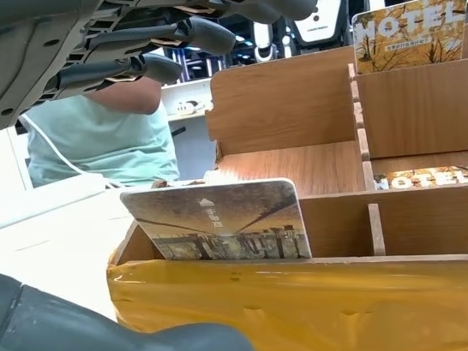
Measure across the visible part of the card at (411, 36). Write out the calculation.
Real size ≈ 3.4 cm
Opposite edges: (407, 2), (416, 65)
Size in pixels = √((416 − 407)² + (65 − 2)²) = 64 px
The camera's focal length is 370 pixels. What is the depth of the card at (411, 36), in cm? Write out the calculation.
Depth = focal length × real size / size in pixels = 370 × 3.4 / 64 = 19.7 cm
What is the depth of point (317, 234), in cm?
14.6
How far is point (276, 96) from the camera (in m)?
0.253
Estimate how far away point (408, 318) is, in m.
0.113
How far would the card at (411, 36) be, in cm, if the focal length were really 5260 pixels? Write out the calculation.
Depth = focal length × real size / size in pixels = 5260 × 3.4 / 64 = 279.4 cm
